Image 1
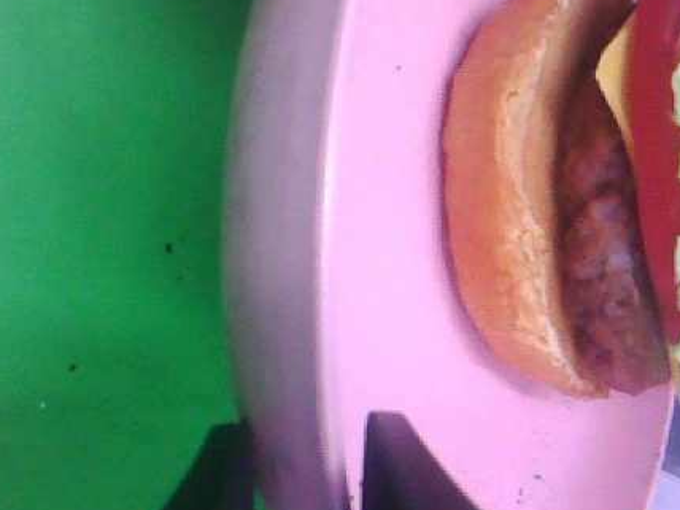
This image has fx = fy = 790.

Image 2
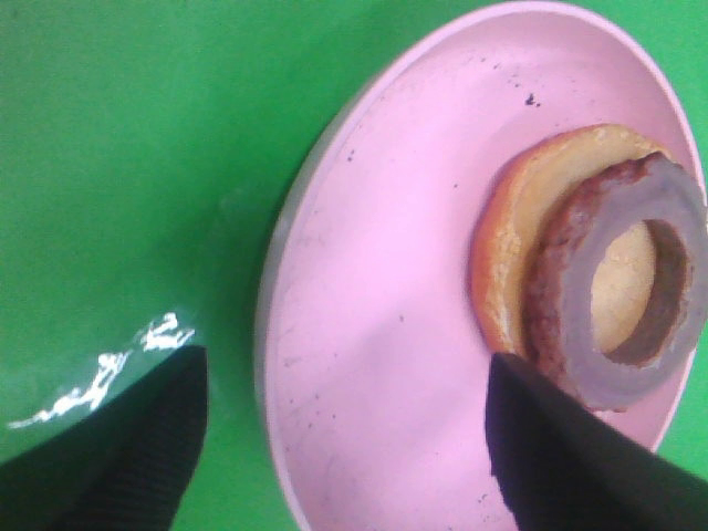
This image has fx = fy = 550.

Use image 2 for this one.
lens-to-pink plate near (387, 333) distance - 194 mm
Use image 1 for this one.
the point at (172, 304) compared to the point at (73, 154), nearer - The point at (73, 154)
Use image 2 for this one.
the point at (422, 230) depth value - 196 mm
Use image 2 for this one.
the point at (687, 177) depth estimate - 219 mm
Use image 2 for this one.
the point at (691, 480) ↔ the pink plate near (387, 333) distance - 128 mm
